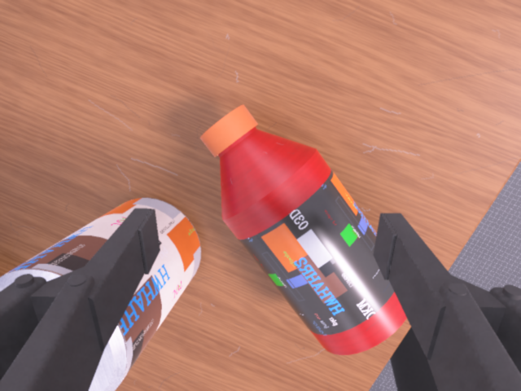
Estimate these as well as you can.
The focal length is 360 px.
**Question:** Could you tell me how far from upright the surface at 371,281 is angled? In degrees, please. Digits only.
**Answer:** 52

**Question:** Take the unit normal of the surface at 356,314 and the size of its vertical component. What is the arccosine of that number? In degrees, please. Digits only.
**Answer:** 10

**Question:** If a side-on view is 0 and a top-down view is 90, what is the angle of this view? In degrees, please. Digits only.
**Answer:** 70

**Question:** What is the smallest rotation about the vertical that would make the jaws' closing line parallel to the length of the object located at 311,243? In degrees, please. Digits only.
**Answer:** 52

